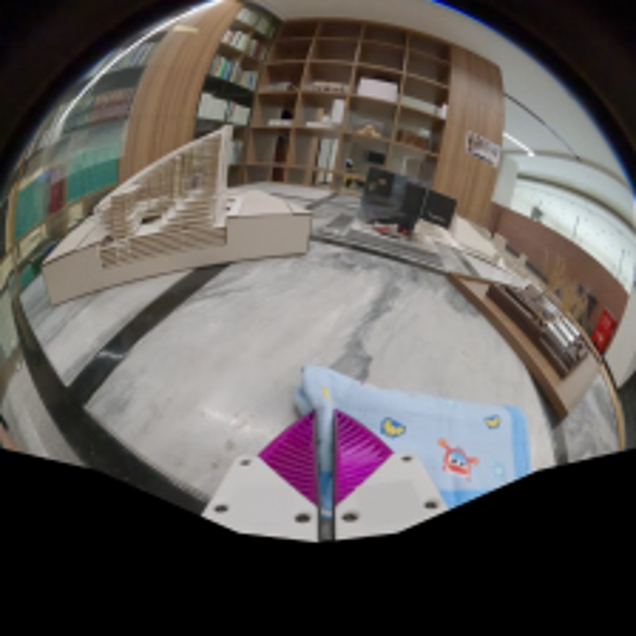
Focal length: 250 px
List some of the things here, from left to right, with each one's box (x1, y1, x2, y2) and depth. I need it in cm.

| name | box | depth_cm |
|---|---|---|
| white architectural model | [43, 125, 312, 304] | 32.3 |
| black building model | [361, 168, 457, 233] | 75.0 |

